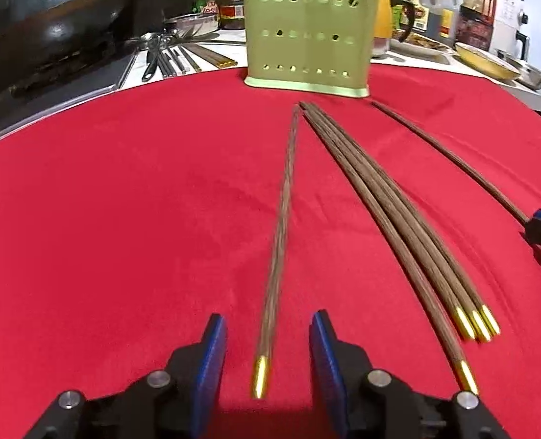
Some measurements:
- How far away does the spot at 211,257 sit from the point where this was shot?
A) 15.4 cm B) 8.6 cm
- A)
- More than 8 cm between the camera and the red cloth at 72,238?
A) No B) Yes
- B)
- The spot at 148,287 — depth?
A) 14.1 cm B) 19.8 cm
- A)
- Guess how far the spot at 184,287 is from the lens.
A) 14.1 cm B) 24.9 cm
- A)
